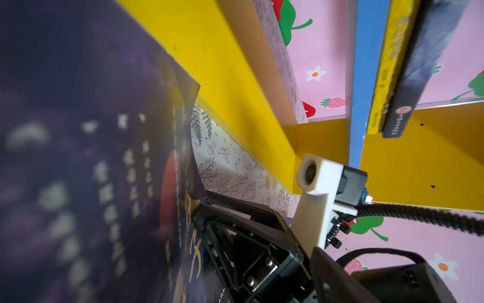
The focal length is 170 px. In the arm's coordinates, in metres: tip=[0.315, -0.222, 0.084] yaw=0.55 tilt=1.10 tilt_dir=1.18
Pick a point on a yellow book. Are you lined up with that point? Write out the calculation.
Yellow book: at (404, 8)
Where the gripper would land if it went straight down: (166, 238)
Error right in the image: about 0.017 m
Error up in the image: about 0.112 m
Image right, in the arm's axes = (cos(yaw), sin(yaw)) = (cos(0.55), sin(0.55)) = (0.853, 0.523)
Image up, in the arm's axes = (-sin(yaw), cos(yaw)) = (-0.523, 0.853)
Move = error right * image right + error up * image up = 0.017 * (0.853, 0.523) + 0.112 * (-0.523, 0.853) = (-0.044, 0.104) m
Target = tip + move = (0.315, -0.222) + (-0.044, 0.104) = (0.271, -0.118) m
Length of the move = sqrt((-0.044)^2 + 0.104^2) = 0.113 m
Lined up (within 0.02 m)? 0.113 >= 0.02, so no
